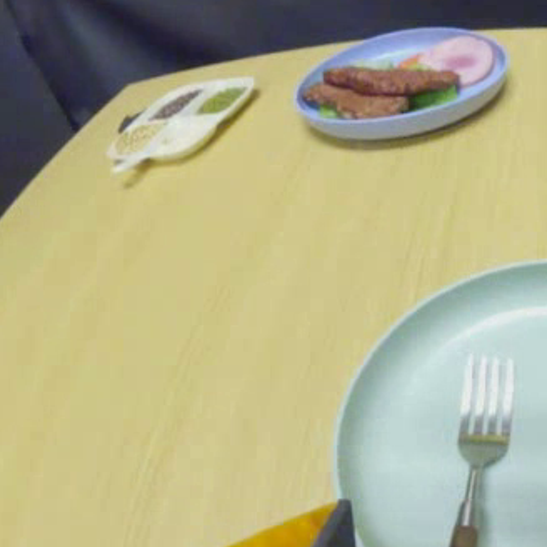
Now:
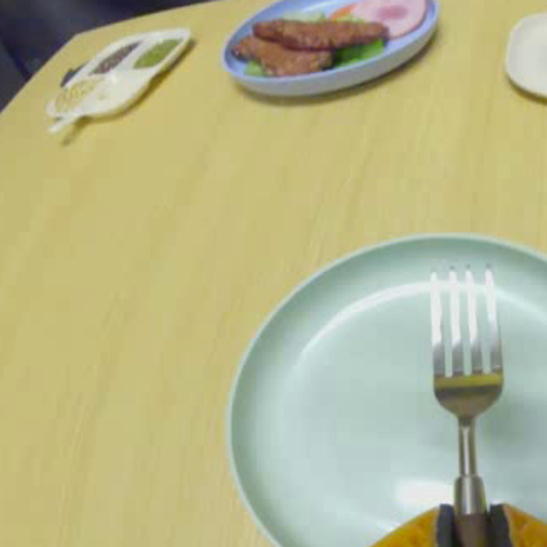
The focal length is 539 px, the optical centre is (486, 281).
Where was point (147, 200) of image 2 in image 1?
[223, 237]
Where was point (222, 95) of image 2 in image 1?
[296, 140]
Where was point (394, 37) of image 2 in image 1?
[466, 84]
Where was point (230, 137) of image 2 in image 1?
[309, 179]
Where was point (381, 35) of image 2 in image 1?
[453, 82]
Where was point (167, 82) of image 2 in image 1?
[235, 128]
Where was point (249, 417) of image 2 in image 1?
[353, 447]
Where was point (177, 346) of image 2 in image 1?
[263, 378]
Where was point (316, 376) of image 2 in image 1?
[425, 404]
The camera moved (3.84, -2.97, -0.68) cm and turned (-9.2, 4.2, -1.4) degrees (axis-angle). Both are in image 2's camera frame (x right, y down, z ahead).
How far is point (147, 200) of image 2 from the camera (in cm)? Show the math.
In image 1: (223, 237)
Lens distortion: too large to triangulate
Estimated depth ~ 35.2 cm
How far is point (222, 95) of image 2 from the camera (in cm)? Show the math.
In image 1: (296, 140)
Lens distortion: too large to triangulate
Estimated depth ~ 42.4 cm
